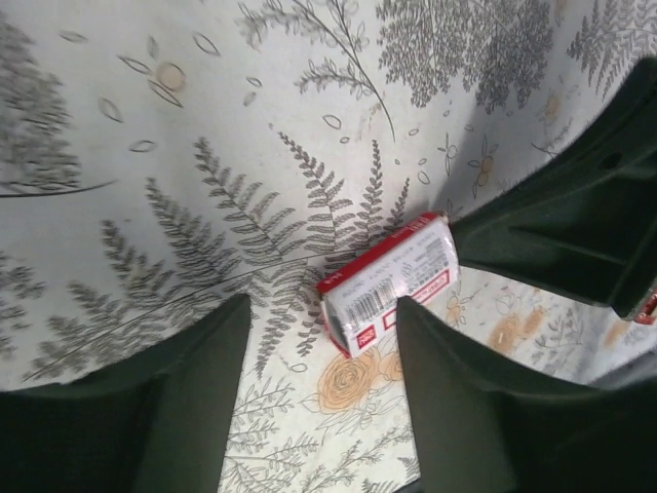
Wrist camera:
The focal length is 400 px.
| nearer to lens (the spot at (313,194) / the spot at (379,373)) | The spot at (313,194). |
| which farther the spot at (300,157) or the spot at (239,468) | The spot at (239,468). |
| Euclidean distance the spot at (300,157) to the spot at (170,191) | 4.7 cm. |
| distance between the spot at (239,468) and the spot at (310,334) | 7.2 cm. |
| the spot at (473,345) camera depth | 9.5 cm. |
